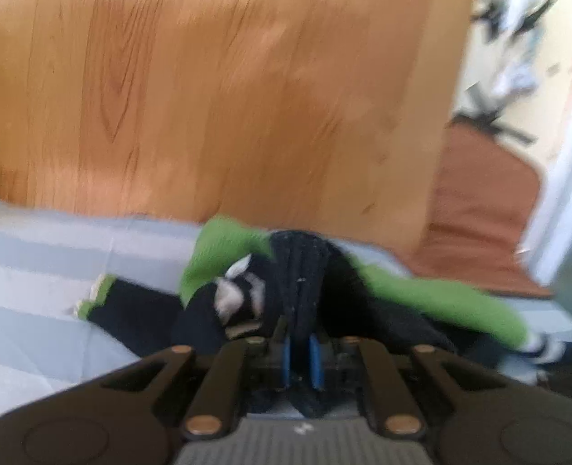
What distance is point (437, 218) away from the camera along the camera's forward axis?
55.0 centimetres

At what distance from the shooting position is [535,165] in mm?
563

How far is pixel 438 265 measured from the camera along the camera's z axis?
0.516 m

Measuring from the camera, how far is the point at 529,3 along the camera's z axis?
1.150 ft

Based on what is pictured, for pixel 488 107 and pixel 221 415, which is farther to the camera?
pixel 488 107

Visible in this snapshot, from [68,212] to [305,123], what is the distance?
1.192 feet

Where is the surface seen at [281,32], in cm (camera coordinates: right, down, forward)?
(-0.8, -25.6, 37.5)

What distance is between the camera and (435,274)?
1.588ft

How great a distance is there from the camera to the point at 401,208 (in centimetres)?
53.1

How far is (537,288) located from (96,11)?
0.882 metres

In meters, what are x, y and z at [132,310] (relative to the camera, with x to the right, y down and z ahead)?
(-0.129, 0.064, 0.255)

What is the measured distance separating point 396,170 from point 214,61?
317 mm

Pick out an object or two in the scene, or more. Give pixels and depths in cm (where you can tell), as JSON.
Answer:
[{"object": "wooden board", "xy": [213, 84], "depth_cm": 39.7}, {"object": "grey striped cloth", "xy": [23, 296], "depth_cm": 25.4}, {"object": "small knitted sweater", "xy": [439, 301]}]

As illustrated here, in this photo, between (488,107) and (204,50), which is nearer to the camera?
(204,50)

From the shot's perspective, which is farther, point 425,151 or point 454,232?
point 454,232

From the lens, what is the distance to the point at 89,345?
238 mm

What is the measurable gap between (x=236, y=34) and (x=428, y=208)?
40.1 centimetres

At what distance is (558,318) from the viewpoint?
18.38 inches
